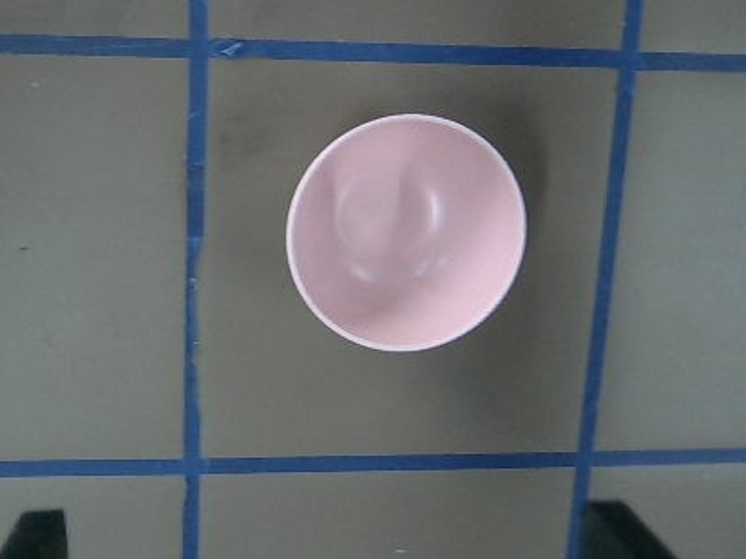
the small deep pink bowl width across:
12 centimetres
